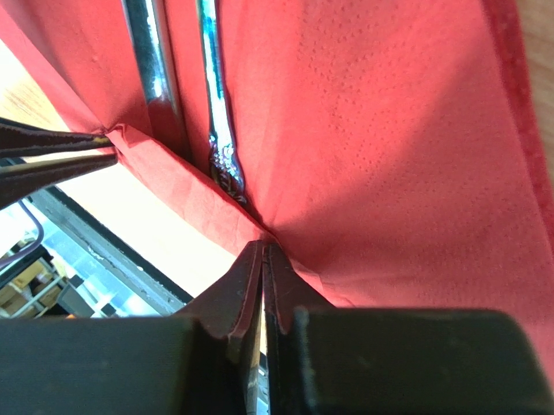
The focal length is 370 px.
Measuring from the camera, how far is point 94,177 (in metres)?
0.251

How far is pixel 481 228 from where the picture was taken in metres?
0.084

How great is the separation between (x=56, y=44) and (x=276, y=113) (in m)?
0.101

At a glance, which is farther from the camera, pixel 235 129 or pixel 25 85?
pixel 25 85

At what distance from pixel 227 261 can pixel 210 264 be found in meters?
0.028

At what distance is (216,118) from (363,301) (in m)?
0.081

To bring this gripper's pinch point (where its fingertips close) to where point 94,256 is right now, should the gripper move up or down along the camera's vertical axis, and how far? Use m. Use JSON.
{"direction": "down", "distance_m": 0.046}

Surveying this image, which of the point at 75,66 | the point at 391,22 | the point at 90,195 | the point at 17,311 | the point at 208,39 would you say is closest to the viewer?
the point at 391,22

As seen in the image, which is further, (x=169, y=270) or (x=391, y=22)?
(x=169, y=270)

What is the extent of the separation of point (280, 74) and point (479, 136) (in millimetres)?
45

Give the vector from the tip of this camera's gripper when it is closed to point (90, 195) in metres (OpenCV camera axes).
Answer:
(-0.145, -0.026, 0.145)

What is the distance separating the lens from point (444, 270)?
10.0 centimetres

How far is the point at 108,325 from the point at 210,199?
10.7 centimetres

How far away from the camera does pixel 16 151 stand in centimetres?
13.2

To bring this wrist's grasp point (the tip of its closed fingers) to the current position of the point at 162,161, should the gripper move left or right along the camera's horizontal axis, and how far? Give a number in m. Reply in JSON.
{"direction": "left", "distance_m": 0.037}

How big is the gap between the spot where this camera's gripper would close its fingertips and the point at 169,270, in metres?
0.172

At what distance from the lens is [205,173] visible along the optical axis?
5.37 inches

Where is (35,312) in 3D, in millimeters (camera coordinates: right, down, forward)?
(-2631, 1141, 3924)

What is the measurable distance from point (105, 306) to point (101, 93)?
0.793m

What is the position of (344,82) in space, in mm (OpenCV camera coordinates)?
(14, -27, 80)

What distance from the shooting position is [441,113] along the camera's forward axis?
7.3 centimetres

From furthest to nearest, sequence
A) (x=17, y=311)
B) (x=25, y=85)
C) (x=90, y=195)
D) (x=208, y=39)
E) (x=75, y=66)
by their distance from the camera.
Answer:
(x=17, y=311), (x=90, y=195), (x=25, y=85), (x=75, y=66), (x=208, y=39)

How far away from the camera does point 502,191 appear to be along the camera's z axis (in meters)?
0.076

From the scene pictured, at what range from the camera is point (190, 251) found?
232 millimetres

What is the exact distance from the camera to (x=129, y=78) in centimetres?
12.5

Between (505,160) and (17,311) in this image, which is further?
(17,311)

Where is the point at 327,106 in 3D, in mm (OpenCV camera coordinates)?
(12, -23, 87)
